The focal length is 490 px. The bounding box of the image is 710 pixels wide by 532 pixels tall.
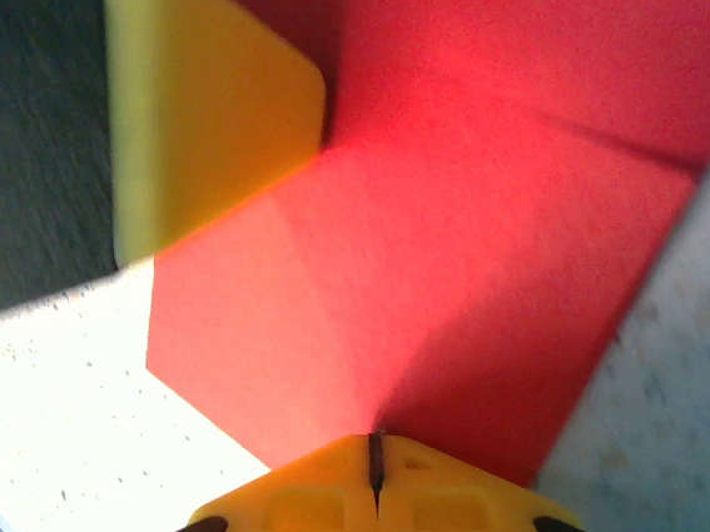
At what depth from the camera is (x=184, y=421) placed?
12.9 centimetres

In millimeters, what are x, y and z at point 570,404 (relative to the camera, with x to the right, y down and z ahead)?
(32, 21, 71)

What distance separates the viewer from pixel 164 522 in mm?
147

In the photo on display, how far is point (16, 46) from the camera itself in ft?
0.15

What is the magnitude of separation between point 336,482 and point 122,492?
0.12 m

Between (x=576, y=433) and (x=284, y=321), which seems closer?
(x=576, y=433)

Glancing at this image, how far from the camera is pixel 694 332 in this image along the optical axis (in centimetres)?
6.0

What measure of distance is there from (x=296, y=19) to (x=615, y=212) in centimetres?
5.9

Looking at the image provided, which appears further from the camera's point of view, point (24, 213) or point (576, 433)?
point (576, 433)

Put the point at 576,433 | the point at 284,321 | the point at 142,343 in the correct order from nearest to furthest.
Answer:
the point at 576,433 → the point at 284,321 → the point at 142,343

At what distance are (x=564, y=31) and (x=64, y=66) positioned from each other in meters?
0.06

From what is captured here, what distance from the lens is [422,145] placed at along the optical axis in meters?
0.07

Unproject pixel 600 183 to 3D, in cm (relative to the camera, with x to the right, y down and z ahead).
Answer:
(3.2, -1.1, 6.3)

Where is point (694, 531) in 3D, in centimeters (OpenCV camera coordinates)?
(4.7, 3.7, 6.5)

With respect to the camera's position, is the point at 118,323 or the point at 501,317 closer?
the point at 501,317

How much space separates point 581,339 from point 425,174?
0.110ft

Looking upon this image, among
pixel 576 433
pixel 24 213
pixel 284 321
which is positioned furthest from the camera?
pixel 284 321

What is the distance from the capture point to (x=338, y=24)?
0.08 m

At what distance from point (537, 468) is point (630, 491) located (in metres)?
0.01

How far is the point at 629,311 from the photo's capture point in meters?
0.06

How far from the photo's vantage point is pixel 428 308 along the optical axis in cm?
8.1

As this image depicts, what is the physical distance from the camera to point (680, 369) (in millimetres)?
62

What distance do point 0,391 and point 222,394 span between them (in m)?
0.14
